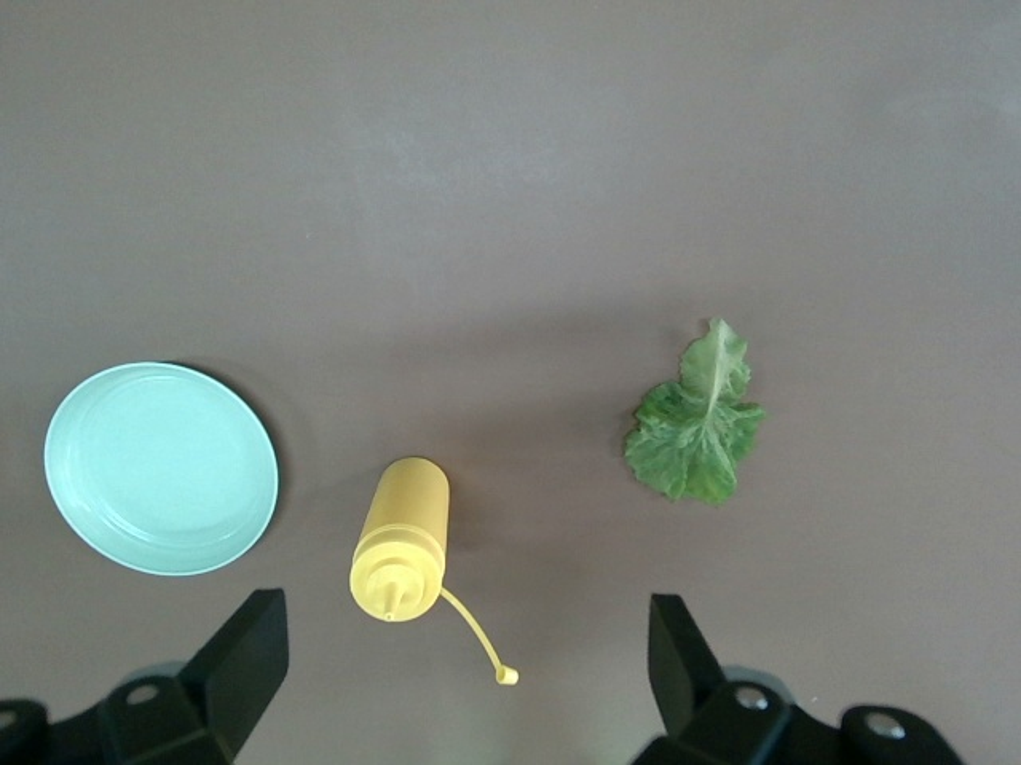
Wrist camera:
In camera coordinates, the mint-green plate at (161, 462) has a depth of 551 millimeters.
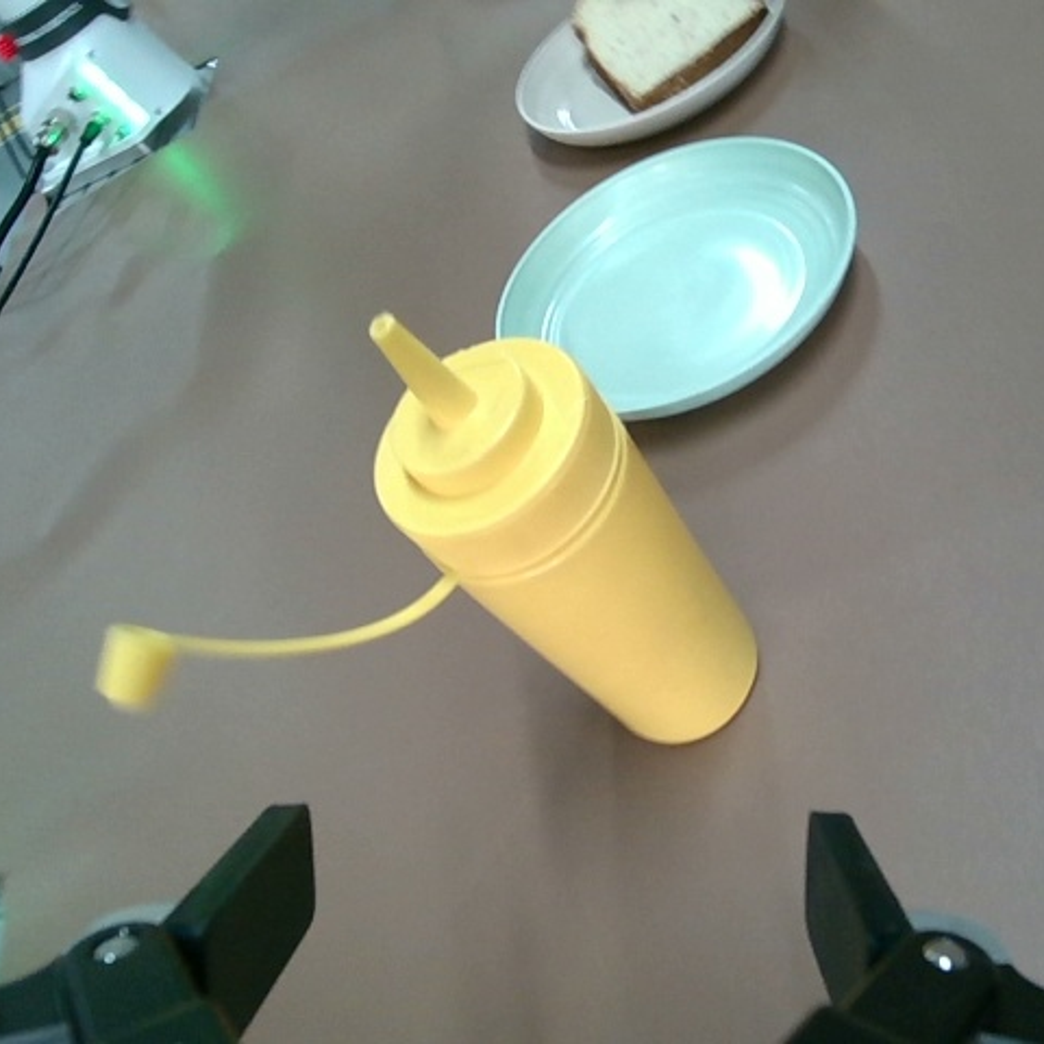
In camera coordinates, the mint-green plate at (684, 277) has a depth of 458 millimeters.
